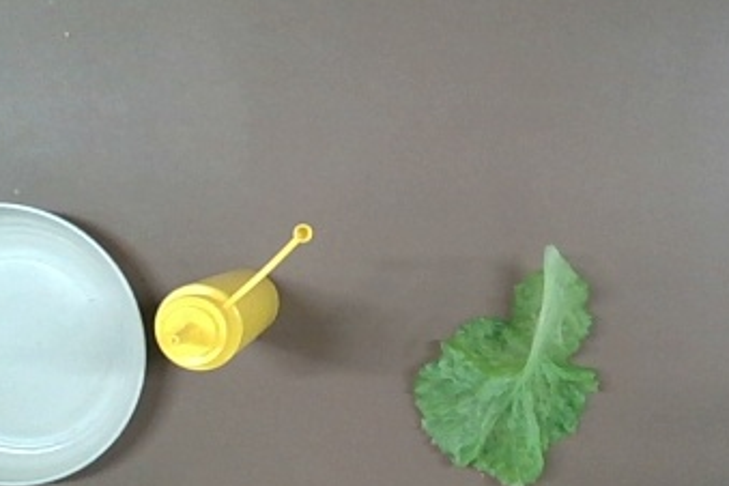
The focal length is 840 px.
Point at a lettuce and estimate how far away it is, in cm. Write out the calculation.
Position in the image: (510, 379)
Endpoints: (445, 455), (591, 309)
Apparent size = sqrt((591 - 445)^2 + (455 - 309)^2) = 206 px
True size: about 14.4 cm
Distance from the camera = focal length * true size / apparent size = 840 * 14.4 / 206 = 58.7 cm
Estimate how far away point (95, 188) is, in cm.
58.2
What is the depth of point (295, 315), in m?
0.590
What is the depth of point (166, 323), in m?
0.439
